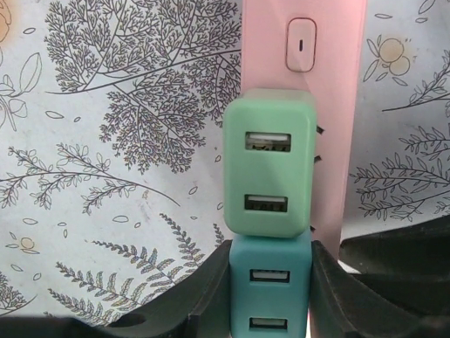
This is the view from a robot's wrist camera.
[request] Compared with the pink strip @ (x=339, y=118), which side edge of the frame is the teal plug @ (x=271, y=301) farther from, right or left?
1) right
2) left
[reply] 1
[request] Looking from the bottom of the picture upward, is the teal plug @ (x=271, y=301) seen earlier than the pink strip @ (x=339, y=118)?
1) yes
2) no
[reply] 1
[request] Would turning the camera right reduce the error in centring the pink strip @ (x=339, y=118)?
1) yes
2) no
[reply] 1
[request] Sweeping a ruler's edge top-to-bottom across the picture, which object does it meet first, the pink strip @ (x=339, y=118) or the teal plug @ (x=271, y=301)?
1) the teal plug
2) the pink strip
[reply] 2
